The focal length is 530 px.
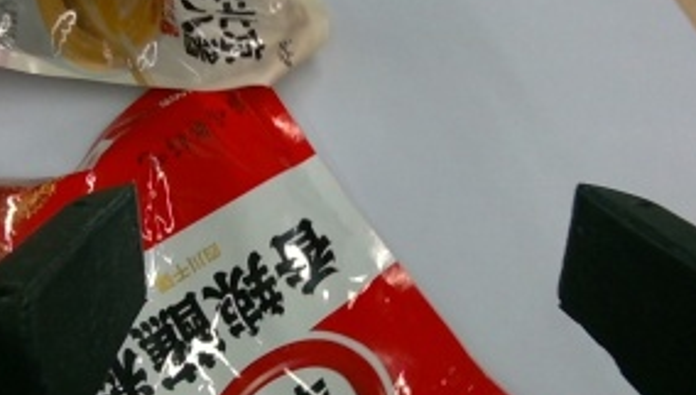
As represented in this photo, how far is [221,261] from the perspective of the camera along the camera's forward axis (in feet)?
0.644

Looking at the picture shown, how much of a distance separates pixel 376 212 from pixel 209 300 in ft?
0.277

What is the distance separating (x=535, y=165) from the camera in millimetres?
281

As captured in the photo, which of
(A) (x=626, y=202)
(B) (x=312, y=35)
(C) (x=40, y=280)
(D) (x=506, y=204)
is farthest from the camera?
(D) (x=506, y=204)

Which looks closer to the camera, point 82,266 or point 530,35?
point 82,266

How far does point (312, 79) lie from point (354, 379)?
0.443ft

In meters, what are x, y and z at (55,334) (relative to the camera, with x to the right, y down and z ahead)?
(-0.036, 0.017, 0.063)

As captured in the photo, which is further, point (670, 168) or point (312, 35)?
point (670, 168)

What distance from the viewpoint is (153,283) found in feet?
0.595

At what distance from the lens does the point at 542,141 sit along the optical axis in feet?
0.949

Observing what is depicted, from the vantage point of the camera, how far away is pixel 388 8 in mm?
284

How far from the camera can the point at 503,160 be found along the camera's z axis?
0.904 ft

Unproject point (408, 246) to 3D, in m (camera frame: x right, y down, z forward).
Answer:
(0.026, 0.022, 0.240)

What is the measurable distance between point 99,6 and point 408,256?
16.4 centimetres

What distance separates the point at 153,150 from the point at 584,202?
14.7 cm

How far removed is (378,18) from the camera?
0.280 metres

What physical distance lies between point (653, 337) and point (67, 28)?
20.6 cm

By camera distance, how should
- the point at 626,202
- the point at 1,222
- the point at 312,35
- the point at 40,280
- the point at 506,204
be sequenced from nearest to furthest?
1. the point at 40,280
2. the point at 626,202
3. the point at 1,222
4. the point at 312,35
5. the point at 506,204

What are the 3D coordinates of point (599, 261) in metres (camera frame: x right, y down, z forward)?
(0.041, 0.010, 0.090)

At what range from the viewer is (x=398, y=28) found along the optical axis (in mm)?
282

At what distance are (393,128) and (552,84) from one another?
110 mm

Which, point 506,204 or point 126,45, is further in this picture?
point 506,204

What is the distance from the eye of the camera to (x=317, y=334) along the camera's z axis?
0.679ft
